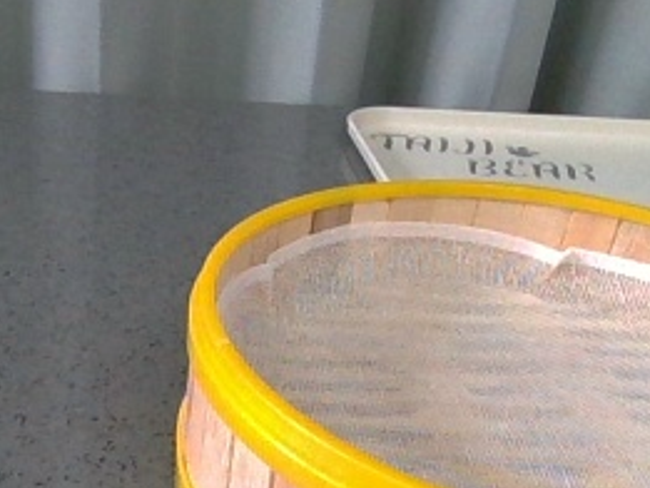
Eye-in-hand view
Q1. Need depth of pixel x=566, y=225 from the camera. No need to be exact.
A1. Around 40 centimeters.

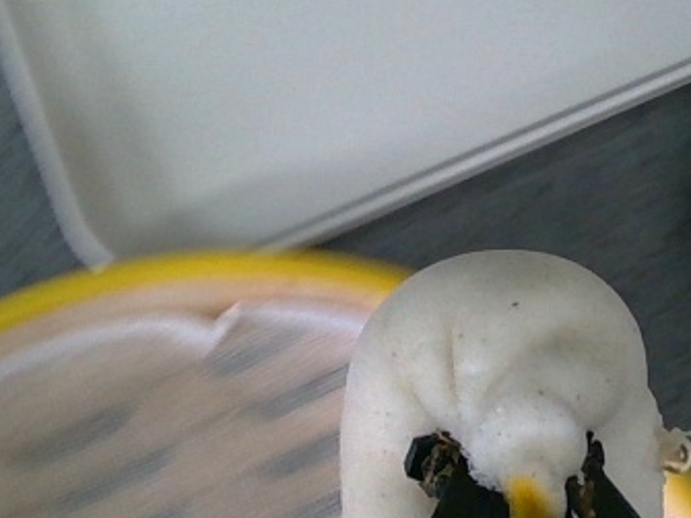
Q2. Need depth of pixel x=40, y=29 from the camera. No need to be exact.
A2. Around 29 centimeters.

